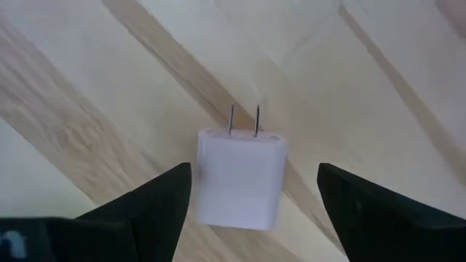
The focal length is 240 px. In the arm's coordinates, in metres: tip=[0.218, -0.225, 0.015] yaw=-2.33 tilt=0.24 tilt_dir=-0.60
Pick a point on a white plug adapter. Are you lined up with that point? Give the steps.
White plug adapter: at (239, 177)
Going straight down, the gripper lands at: (255, 170)
Gap right in the image ≈ -0.009 m
Gap up in the image ≈ -0.004 m
Image right, in the arm's axes = (cos(yaw), sin(yaw)) = (cos(-2.33), sin(-2.33)) = (-0.688, -0.725)
Image up, in the arm's axes = (-sin(yaw), cos(yaw)) = (0.725, -0.688)
Move = gap right × image right + gap up × image up = -0.009 × (-0.688, -0.725) + (-0.004) × (0.725, -0.688) = (0.003, 0.009) m
New position = tip + move = (0.218, -0.225) + (0.003, 0.009) = (0.221, -0.216) m
Length of the move = √(0.003² + 0.009²) = 0.009 m
Lined up (within 0.02 m)? 0.009 < 0.02, so yes
